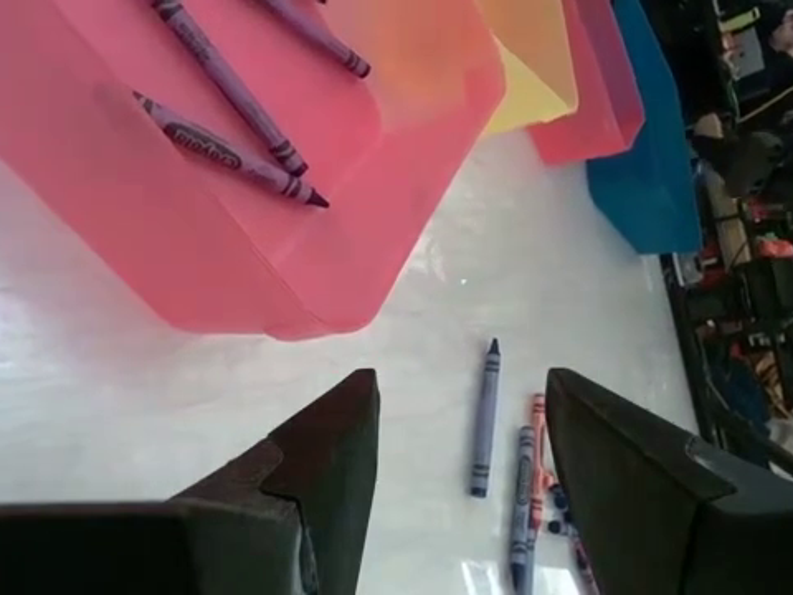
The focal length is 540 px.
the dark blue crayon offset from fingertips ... 29 millimetres to the right / 107 millimetres down / 168 millimetres forward
